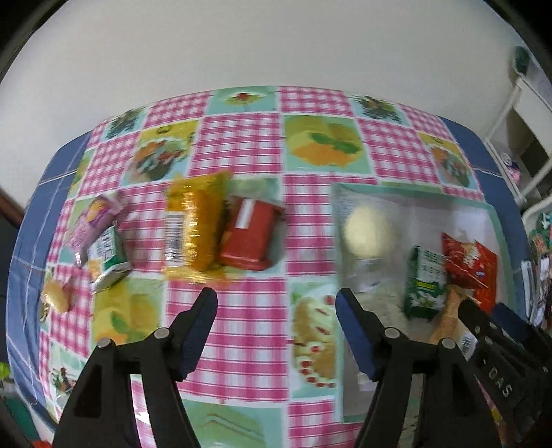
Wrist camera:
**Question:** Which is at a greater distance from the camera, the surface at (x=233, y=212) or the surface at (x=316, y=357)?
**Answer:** The surface at (x=233, y=212).

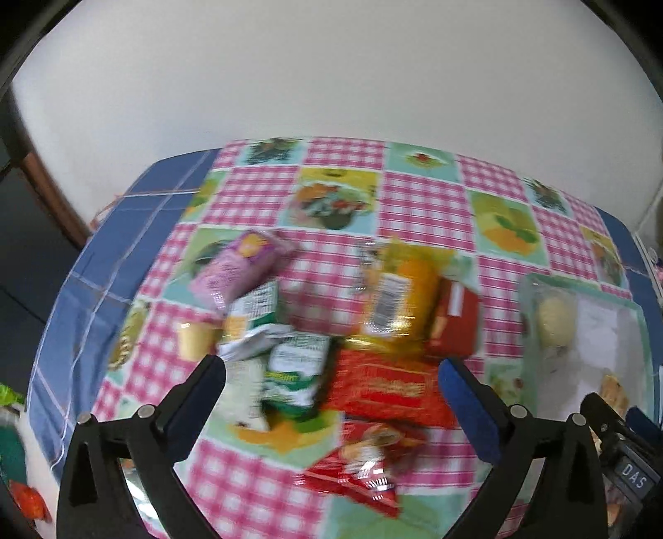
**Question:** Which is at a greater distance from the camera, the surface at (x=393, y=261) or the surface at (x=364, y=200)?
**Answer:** The surface at (x=364, y=200).

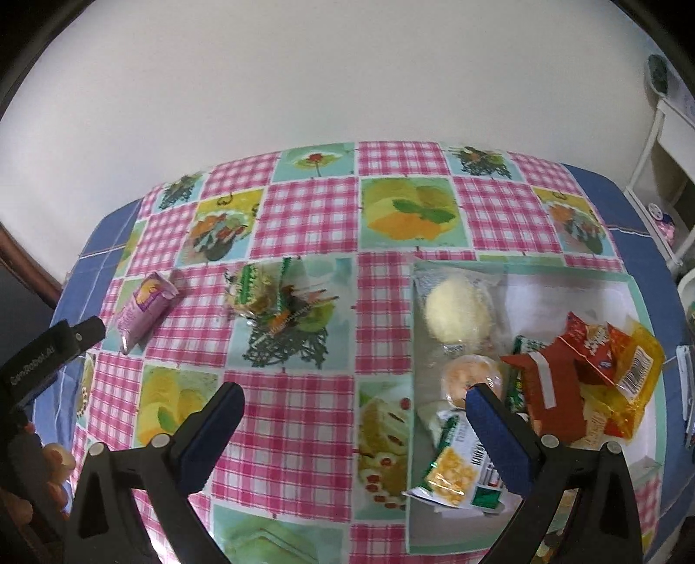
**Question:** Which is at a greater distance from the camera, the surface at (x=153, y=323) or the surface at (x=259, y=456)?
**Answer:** The surface at (x=153, y=323).

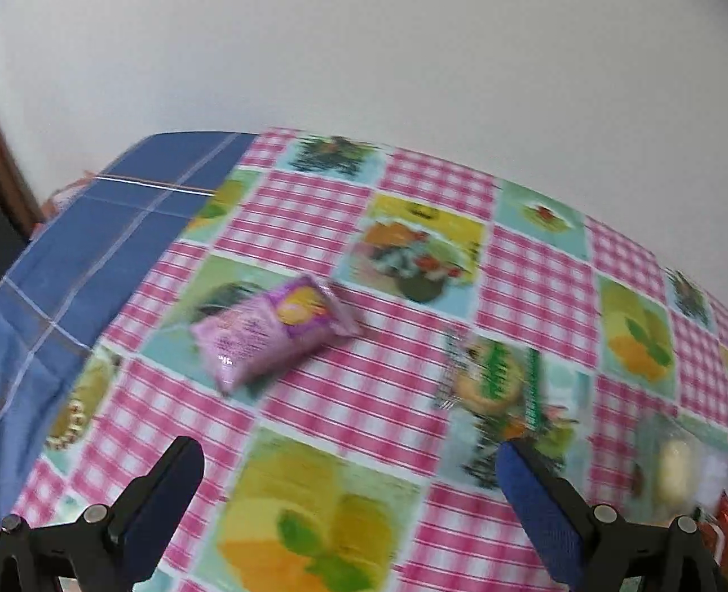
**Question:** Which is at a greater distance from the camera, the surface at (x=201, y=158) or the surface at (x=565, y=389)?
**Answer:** The surface at (x=201, y=158).

